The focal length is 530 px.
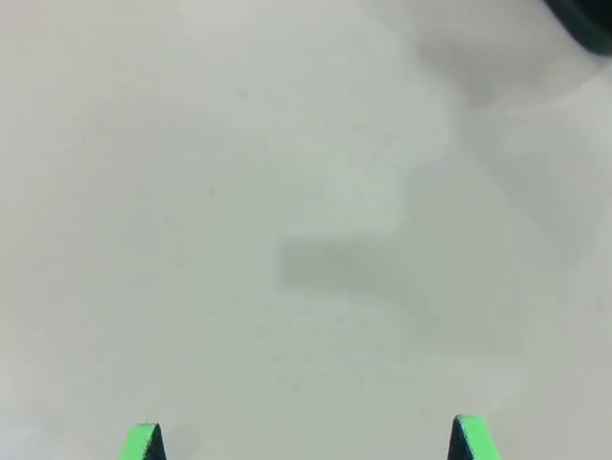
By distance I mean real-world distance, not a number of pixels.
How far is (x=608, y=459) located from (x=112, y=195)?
378 mm

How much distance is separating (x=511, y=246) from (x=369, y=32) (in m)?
0.149

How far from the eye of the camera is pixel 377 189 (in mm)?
303

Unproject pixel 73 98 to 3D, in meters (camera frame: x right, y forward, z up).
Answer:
(-0.153, 0.323, 0.090)

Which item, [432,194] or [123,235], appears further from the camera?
[123,235]

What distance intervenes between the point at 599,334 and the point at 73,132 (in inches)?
14.24

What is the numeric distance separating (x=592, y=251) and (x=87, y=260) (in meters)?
0.322

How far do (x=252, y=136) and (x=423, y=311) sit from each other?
144 millimetres

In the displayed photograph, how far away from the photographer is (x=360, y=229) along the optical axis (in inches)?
12.08

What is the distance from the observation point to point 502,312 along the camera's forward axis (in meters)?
0.300

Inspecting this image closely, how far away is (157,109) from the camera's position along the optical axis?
0.316 m

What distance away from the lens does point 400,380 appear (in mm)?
313

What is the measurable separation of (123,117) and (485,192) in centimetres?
22.5

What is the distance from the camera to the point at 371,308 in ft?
1.021

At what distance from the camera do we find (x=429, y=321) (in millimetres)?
307

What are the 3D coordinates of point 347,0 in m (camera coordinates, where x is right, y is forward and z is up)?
(0.025, 0.294, 0.136)

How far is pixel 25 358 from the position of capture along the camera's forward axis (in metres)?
0.350

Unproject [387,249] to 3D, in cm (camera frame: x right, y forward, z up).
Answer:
(4.7, 30.6, -1.1)

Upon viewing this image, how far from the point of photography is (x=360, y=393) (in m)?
0.317

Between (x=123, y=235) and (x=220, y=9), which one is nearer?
(x=220, y=9)
